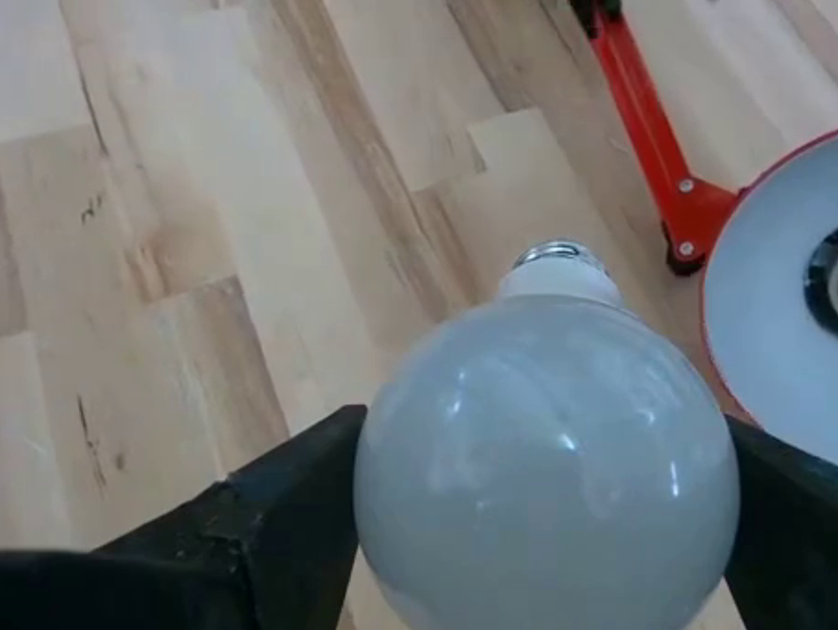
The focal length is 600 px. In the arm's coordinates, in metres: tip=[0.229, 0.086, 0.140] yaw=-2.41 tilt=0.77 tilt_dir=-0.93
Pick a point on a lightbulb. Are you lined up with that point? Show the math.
Lightbulb: pixel (549, 481)
Spot straight below the gripper: (538, 437)
Gap right in the image ≈ -0.004 m
Gap up in the image ≈ -0.012 m
Image right, in the arm's axes = (cos(yaw), sin(yaw)) = (cos(-2.41), sin(-2.41)) = (-0.744, -0.668)
Image up, in the arm's axes = (-sin(yaw), cos(yaw)) = (0.668, -0.744)
Move = gap right * image right + gap up * image up = -0.004 * (-0.744, -0.668) + (-0.012) * (0.668, -0.744) = (-0.005, 0.012) m
New position = tip + move = (0.229, 0.086) + (-0.005, 0.012) = (0.224, 0.098) m
Length of the move = sqrt((-0.005)^2 + 0.012^2) = 0.013 m
Lined up (within 0.02 m)? 0.013 < 0.02, so yes
